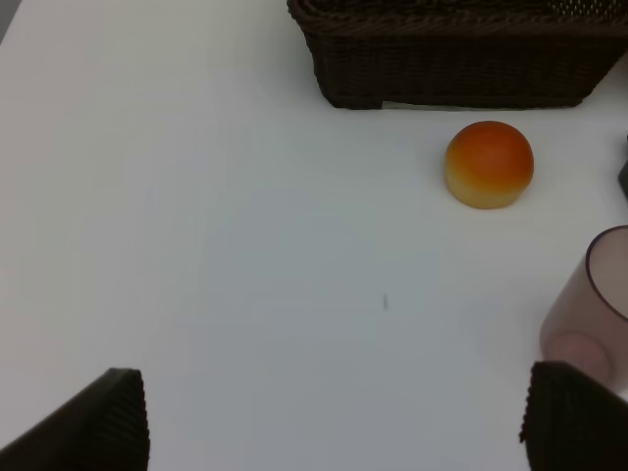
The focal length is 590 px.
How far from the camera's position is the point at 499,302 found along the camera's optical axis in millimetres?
416

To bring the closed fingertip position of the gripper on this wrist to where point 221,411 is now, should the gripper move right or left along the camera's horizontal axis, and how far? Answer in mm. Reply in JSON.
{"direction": "left", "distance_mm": 64}

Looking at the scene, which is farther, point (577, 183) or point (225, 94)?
point (225, 94)

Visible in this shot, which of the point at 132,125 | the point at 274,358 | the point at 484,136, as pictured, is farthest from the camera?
the point at 132,125

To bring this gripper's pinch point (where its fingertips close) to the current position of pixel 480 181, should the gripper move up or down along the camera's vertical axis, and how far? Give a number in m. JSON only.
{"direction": "up", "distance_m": 0.073}

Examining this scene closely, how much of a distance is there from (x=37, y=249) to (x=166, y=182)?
0.349 ft

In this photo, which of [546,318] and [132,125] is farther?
[132,125]

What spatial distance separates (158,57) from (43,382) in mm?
323

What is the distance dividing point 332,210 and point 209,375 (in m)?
0.158

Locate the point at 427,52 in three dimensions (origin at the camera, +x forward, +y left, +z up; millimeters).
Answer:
(458, -83, 143)

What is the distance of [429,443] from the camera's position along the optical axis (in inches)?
14.15

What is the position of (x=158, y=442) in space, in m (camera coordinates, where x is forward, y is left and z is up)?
(0.357, 0.096, -0.121)

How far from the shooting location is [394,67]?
474 mm

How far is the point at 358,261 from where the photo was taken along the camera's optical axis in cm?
43.6

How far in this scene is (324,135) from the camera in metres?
0.510

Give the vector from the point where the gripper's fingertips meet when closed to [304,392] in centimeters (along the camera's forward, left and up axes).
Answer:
(25.3, 1.2, -6.7)

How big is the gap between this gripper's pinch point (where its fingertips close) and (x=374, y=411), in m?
0.260

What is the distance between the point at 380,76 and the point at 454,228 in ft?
0.453

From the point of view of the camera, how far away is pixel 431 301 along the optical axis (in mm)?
416

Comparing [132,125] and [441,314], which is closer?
[441,314]

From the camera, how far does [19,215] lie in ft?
1.497

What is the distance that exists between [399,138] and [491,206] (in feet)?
0.330

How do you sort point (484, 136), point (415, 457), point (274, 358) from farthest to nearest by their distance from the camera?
point (484, 136) → point (274, 358) → point (415, 457)

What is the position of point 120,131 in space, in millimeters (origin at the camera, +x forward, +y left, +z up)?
(510, 169, 91)

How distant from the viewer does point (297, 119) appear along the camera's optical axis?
1.712 feet

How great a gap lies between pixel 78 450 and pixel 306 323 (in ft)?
1.037

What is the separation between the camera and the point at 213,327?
1.322 ft
